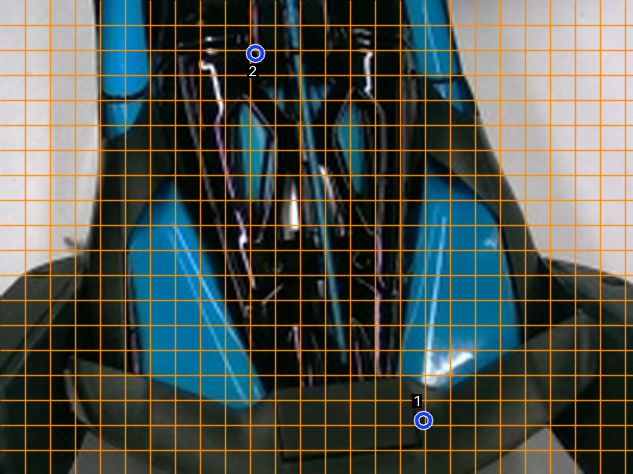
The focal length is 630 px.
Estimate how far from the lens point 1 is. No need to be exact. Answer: 0.07 meters
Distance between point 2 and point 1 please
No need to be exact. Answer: 0.05 meters
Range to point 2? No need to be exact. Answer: 0.09 meters
